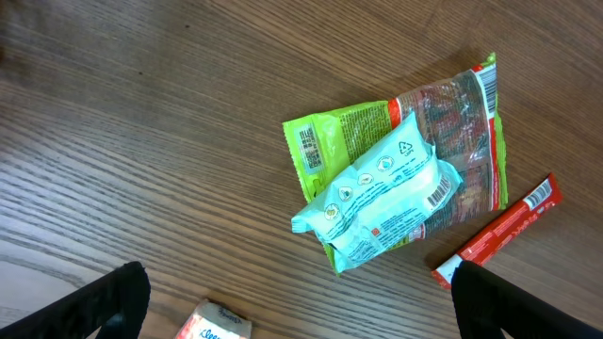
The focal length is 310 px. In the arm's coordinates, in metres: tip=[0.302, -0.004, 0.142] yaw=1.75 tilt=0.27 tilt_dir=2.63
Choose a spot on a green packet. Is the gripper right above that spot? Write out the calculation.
Green packet: at (330, 137)
Spot straight below the gripper: (268, 164)
Error right in the picture ≈ 0.047 m
Error up in the picture ≈ 0.023 m
Picture right, in the arm's axes = (cos(yaw), sin(yaw)) = (cos(1.75), sin(1.75)) = (-0.178, 0.984)
Picture up, in the arm's axes = (-sin(yaw), cos(yaw)) = (-0.984, -0.178)
Move = error right × picture right + error up × picture up = 0.047 × (-0.178, 0.984) + 0.023 × (-0.984, -0.178) = (-0.031, 0.042) m
New position = tip + move = (0.302, -0.004) + (-0.031, 0.042) = (0.271, 0.038) m
Distance to move = √((-0.031)² + 0.042²) = 0.052 m
Lined up (within 0.02 m)? 0.052 ≥ 0.02, so no
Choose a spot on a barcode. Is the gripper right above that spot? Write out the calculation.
Barcode: at (541, 193)
Spot straight below the gripper: (268, 164)
Error right in the picture ≈ 0.263 m
Error up in the picture ≈ -0.037 m
Picture right, in the arm's axes = (cos(yaw), sin(yaw)) = (cos(1.75), sin(1.75)) = (-0.178, 0.984)
Picture up, in the arm's axes = (-sin(yaw), cos(yaw)) = (-0.984, -0.178)
Move = error right × picture right + error up × picture up = 0.263 × (-0.178, 0.984) + (-0.037) × (-0.984, -0.178) = (-0.010, 0.265) m
New position = tip + move = (0.302, -0.004) + (-0.010, 0.265) = (0.292, 0.261) m
Distance to move = √((-0.010)² + 0.265²) = 0.265 m
Lined up (within 0.02 m)? 0.265 ≥ 0.02, so no
